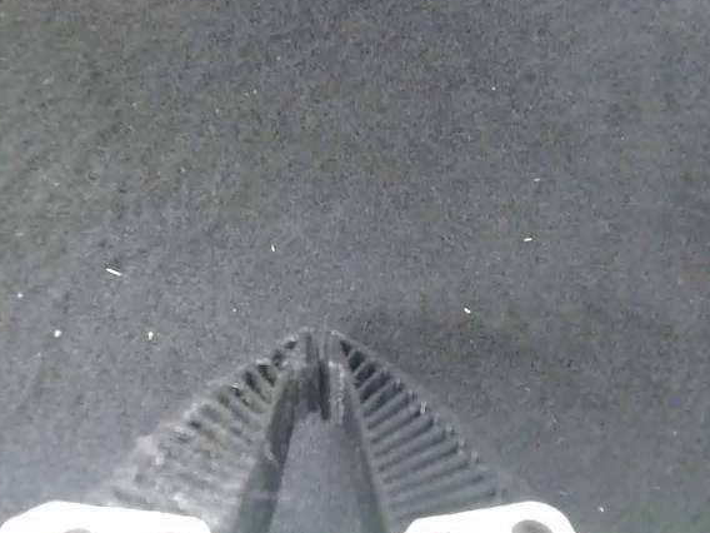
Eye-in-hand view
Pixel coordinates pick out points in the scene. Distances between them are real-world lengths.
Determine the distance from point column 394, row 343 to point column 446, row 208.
Approximately 37 mm.
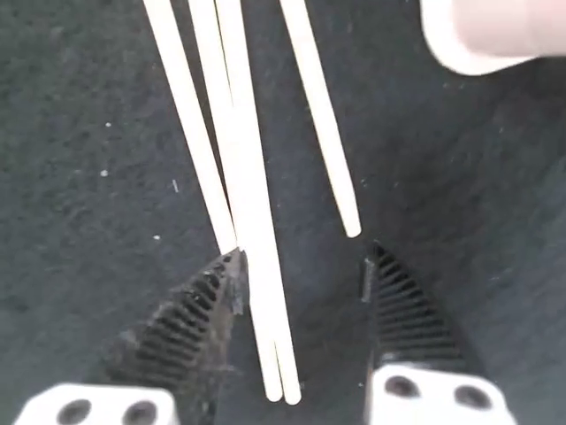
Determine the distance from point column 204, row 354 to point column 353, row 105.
Approximately 81 mm.
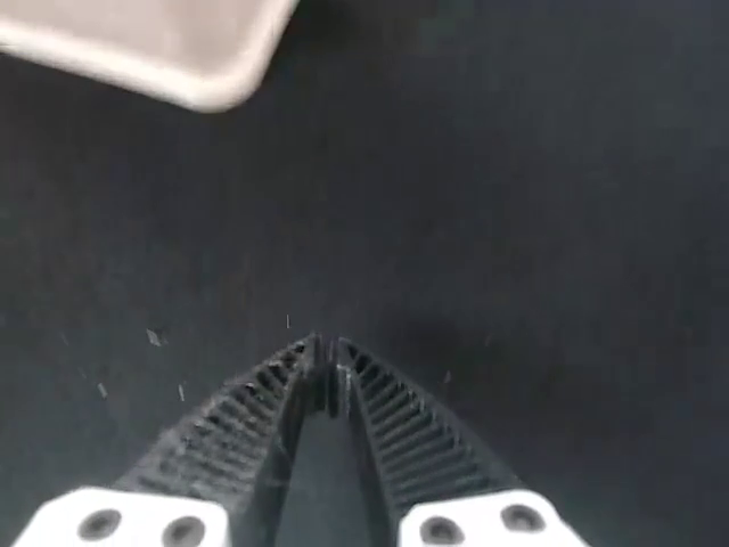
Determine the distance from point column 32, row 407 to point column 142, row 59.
Approximately 115 mm.
